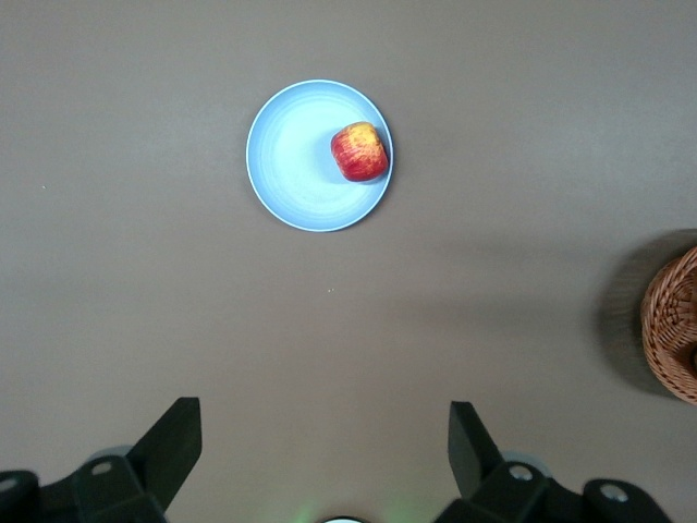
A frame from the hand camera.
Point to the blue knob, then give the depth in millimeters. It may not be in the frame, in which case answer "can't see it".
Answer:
can't see it
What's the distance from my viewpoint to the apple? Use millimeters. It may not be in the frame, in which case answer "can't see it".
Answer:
513 millimeters
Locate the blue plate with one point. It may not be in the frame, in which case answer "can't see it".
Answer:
(295, 163)
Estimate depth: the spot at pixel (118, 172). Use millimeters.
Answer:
616 millimeters
